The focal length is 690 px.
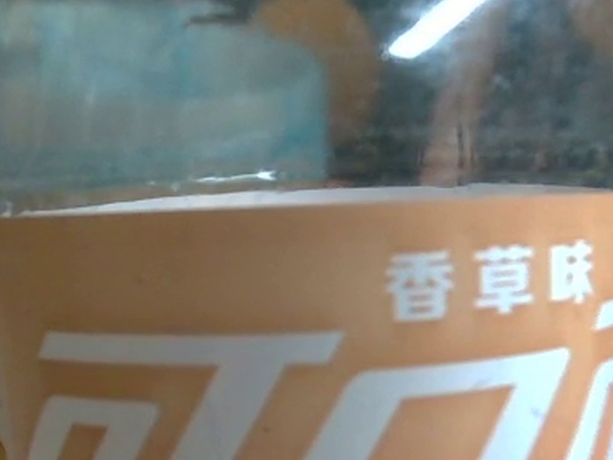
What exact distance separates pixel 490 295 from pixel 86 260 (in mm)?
30

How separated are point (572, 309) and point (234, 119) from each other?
0.119 feet

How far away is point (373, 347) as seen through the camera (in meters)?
0.049

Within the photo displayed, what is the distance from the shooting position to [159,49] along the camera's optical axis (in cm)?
7.1

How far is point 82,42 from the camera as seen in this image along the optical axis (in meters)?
0.074

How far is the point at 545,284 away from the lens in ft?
0.173

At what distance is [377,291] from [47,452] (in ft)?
0.097

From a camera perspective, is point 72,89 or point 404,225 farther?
point 72,89

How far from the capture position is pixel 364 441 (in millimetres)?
49

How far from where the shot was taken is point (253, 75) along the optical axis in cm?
6.9

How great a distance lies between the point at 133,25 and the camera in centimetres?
7.2

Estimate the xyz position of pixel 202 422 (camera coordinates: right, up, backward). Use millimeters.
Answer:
(-8, -14, -49)

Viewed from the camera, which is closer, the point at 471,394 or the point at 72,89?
the point at 471,394

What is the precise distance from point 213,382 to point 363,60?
0.117ft

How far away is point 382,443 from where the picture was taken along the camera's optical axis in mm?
49

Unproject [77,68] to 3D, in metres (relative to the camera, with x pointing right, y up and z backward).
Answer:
(-0.024, 0.017, -0.075)

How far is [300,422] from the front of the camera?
0.049 m

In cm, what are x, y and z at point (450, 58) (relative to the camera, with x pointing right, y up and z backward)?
(1.4, 1.6, -6.9)

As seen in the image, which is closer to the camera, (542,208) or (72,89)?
(542,208)
